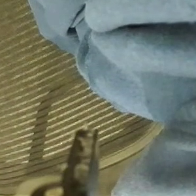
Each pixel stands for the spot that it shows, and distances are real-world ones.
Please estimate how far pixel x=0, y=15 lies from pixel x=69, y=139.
Roughly 20.5 cm.
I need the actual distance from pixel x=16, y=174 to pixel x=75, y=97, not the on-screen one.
Roughly 16.6 cm.
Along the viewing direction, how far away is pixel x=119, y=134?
Roughly 68.7 cm.
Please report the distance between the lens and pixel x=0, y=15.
Roughly 63.7 cm.
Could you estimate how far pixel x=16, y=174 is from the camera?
Roughly 75.9 cm.
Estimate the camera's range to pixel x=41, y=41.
Roughly 65.2 cm.
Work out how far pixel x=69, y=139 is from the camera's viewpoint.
Roughly 71.2 cm.
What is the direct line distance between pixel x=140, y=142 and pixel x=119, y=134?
Roughly 3.3 cm.
